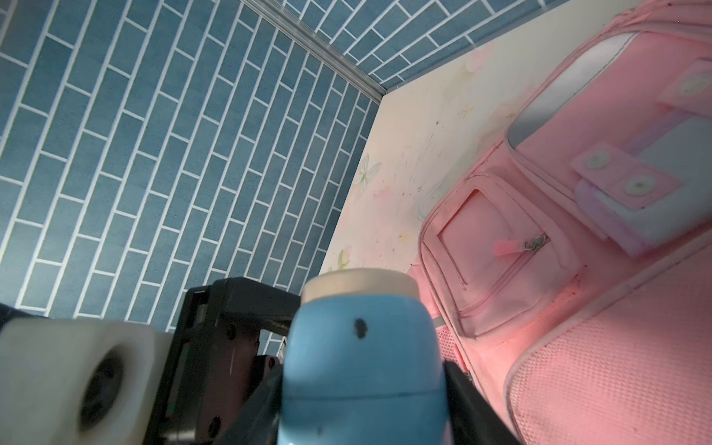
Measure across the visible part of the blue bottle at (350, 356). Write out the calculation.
True size ≈ 5.1 cm
Edge pixels: (285, 356), (440, 356)
Size in pixels = 440 − 285 = 155 px
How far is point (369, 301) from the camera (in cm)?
8.0
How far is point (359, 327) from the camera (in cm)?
7.6
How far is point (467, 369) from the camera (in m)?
0.237
